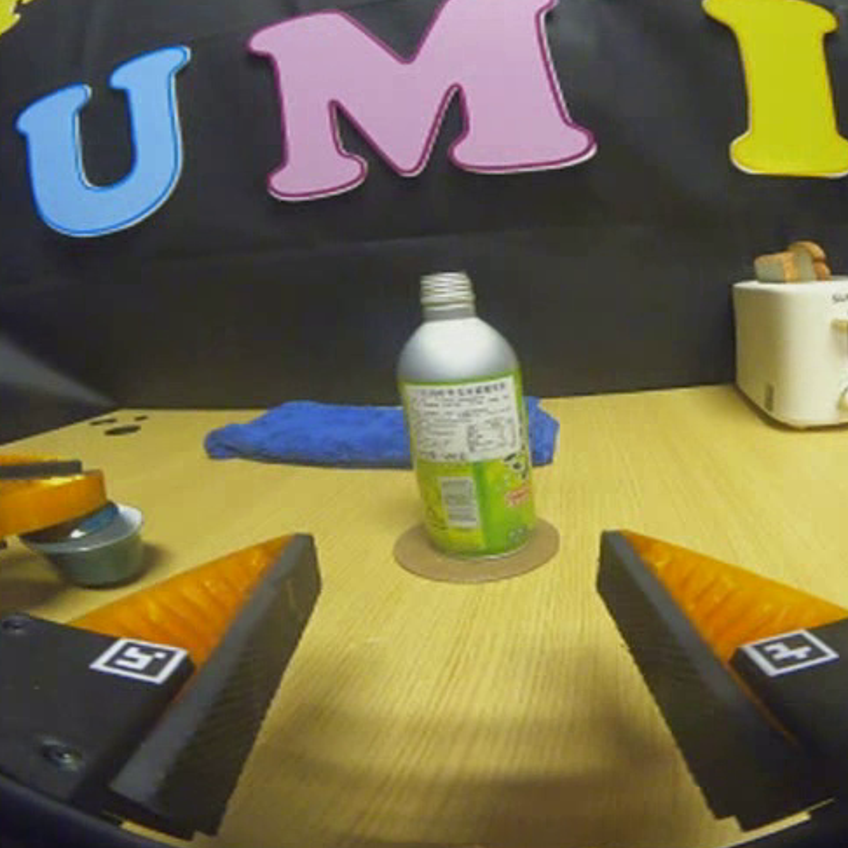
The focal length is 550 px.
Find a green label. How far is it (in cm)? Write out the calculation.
Pixel: (468, 416)
Edges: (416, 473), (529, 461)
Apparent size = sqrt((529 - 416)^2 + (473 - 461)^2) = 114 px
Physical size: about 5.7 cm
Depth = focal length * physical size / apparent size = 550 * 5.7 / 114 = 27.5 cm
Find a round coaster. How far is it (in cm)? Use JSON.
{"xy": [428, 564], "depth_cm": 28.6}
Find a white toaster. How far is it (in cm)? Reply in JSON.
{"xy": [817, 328], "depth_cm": 39.0}
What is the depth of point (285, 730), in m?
0.152
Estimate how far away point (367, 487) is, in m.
0.429
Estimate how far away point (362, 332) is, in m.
0.645
